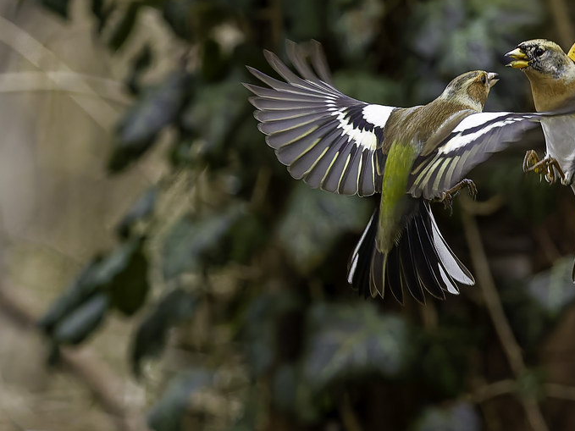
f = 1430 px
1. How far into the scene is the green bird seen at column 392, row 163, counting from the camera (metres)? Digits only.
0.745
